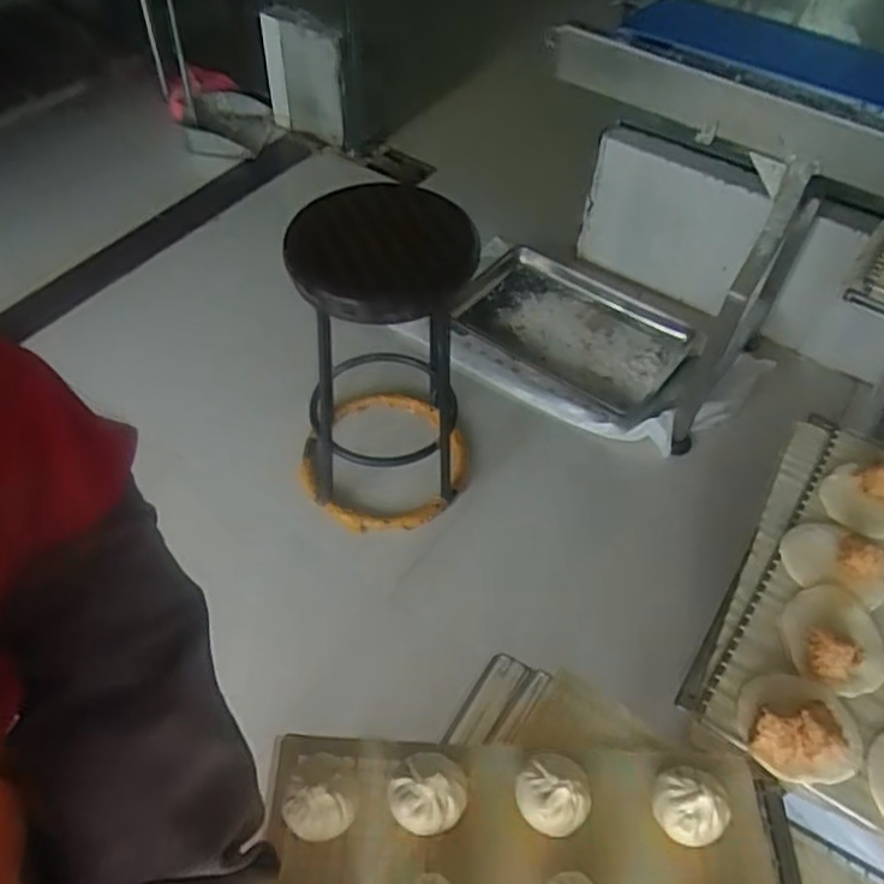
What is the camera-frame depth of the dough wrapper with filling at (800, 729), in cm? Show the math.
Edges: (738, 729), (858, 729)
Physical size across the line of sight ≈ 9.6 cm
Size in pixels = 858 - 738 = 120 px
Focal length ≈ 770 px
Distance = focal length × physical size / size in pixels = 770 × 9.6 / 120 = 61.6 cm
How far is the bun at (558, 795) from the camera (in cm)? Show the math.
Edges: (553, 753), (553, 838)
Physical size across the line of sight ≈ 6.4 cm
Size in pixels = 838 - 753 = 85 px
Distance = focal length × physical size / size in pixels = 770 × 6.4 / 85 = 58.0 cm
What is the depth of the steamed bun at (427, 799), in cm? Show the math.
Edges: (427, 751), (427, 836)
Physical size across the line of sight ≈ 6.3 cm
Size in pixels = 836 - 751 = 85 px
Distance = focal length × physical size / size in pixels = 770 × 6.3 / 85 = 57.1 cm
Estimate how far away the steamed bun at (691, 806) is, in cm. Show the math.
Edges: (689, 765), (689, 847)
Physical size across the line of sight ≈ 6.1 cm
Size in pixels = 847 - 765 = 82 px
Distance = focal length × physical size / size in pixels = 770 × 6.1 / 82 = 57.3 cm
